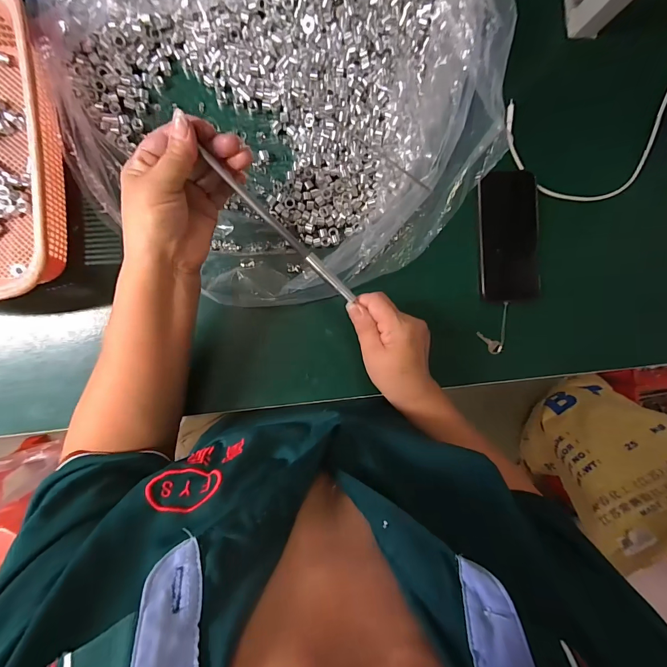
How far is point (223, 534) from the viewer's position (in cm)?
17.3

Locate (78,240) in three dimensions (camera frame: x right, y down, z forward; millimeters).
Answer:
(-283, -104, 377)

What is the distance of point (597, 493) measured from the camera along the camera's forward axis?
0.875 metres

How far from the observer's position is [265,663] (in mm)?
144

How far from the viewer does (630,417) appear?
920 millimetres

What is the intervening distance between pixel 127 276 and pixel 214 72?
0.273 metres

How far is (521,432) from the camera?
4.028 ft

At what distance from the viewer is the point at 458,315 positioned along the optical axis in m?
0.442

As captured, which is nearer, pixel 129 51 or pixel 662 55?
pixel 129 51

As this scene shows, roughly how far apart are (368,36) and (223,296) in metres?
0.329

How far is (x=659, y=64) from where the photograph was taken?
0.448 meters

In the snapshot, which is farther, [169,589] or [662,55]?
[662,55]

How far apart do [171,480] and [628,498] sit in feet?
3.519

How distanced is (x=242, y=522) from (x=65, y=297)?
388mm

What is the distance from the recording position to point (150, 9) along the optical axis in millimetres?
356

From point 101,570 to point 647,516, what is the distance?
111.0cm

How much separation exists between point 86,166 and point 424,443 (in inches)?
17.18

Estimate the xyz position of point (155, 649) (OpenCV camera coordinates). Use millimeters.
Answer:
(-70, 124, 134)

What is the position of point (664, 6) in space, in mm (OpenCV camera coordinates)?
(425, -420, 436)

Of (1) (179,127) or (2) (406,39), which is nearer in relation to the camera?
(1) (179,127)

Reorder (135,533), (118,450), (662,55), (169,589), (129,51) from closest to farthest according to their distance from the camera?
(169,589)
(135,533)
(118,450)
(129,51)
(662,55)

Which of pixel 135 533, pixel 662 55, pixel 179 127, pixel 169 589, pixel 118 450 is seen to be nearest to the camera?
pixel 169 589

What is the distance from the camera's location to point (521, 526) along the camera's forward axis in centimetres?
21.5
